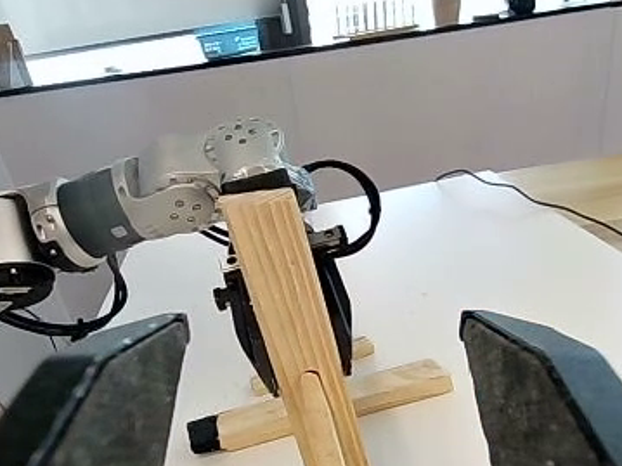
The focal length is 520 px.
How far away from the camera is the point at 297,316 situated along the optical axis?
9.80 inches

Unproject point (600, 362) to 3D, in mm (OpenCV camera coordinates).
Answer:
(38, 17, 68)

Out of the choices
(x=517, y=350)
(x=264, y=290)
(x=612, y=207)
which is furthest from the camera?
(x=612, y=207)

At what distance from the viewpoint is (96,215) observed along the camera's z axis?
0.370 meters

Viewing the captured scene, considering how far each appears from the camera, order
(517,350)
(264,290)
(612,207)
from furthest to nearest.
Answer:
(612,207) → (264,290) → (517,350)

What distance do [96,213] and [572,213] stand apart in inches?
29.27

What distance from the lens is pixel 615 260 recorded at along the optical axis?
669 mm

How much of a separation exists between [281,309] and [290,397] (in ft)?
0.151

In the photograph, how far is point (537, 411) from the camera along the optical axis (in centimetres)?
6.7

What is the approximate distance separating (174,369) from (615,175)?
1.064 metres

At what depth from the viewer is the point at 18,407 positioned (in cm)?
6.3

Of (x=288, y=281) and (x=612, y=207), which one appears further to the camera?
(x=612, y=207)

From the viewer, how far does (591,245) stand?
72.0cm

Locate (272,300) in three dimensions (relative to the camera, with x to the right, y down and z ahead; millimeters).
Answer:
(-18, 32, 248)

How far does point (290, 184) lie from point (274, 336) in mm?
117

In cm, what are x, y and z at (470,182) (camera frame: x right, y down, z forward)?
(31.1, -9.5, 104.7)

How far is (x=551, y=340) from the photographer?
0.076 metres

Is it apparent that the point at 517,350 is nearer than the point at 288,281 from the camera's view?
Yes

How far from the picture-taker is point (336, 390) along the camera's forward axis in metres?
0.256

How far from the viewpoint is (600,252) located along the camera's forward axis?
69.6 centimetres

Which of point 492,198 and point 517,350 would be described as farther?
point 492,198

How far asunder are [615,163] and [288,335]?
1004 millimetres

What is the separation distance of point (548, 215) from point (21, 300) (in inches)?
29.02
